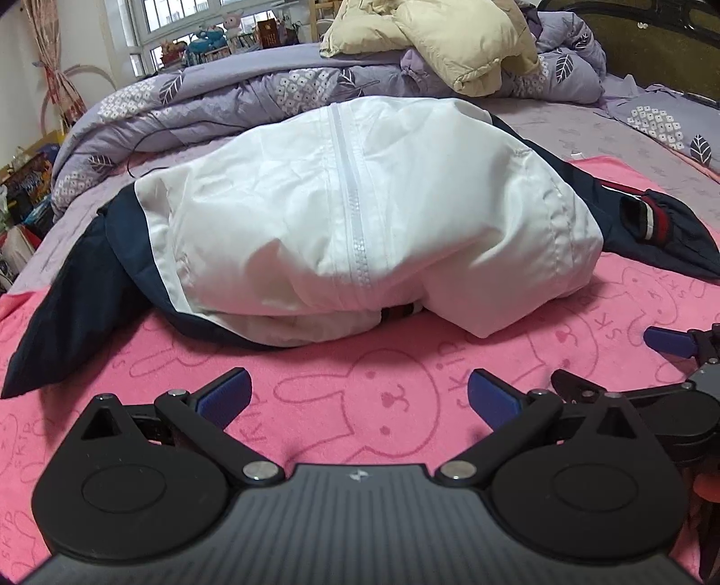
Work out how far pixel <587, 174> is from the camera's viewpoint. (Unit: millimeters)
364mm

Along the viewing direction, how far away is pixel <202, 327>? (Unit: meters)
0.225m

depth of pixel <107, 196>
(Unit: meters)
0.594m

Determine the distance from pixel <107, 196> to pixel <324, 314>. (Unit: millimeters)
720mm

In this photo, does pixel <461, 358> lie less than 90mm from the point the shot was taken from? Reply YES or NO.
NO

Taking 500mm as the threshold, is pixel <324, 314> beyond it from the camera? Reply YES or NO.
NO

